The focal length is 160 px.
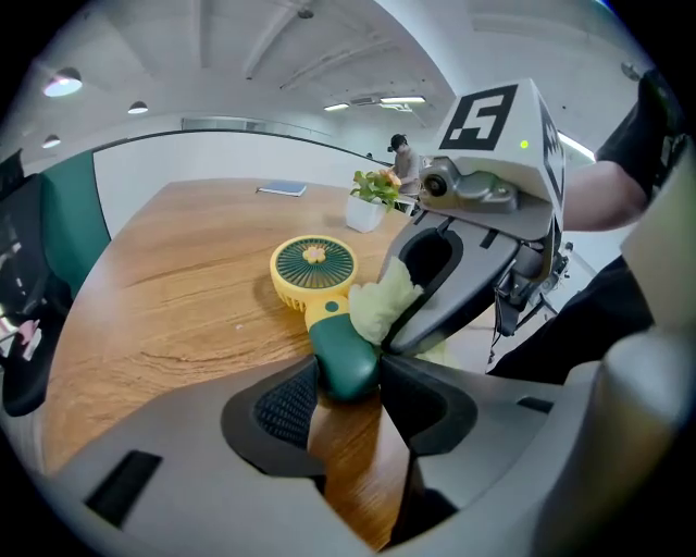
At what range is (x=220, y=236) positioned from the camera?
208mm

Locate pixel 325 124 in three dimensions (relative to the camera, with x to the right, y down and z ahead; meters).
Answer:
(-0.709, -4.999, 4.212)

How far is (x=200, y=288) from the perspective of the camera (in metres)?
0.129

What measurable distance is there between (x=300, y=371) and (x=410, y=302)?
0.073 metres

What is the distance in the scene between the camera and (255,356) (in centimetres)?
10.2

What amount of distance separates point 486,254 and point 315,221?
32.9cm

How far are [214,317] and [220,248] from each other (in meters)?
0.118

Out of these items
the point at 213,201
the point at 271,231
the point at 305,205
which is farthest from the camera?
the point at 305,205

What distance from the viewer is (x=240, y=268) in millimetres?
169

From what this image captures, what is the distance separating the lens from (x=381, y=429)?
3.36 inches

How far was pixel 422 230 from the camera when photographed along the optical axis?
125 millimetres

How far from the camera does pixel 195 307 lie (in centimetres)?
11.3

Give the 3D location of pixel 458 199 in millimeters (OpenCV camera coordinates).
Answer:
(76, -53, 94)

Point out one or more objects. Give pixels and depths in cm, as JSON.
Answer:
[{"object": "pale yellow-green cloth", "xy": [384, 307], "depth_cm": 9.6}]

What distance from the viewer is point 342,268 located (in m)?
0.131

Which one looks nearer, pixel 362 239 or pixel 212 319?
pixel 212 319

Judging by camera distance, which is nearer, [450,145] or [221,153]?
[450,145]

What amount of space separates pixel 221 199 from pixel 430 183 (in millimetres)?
470
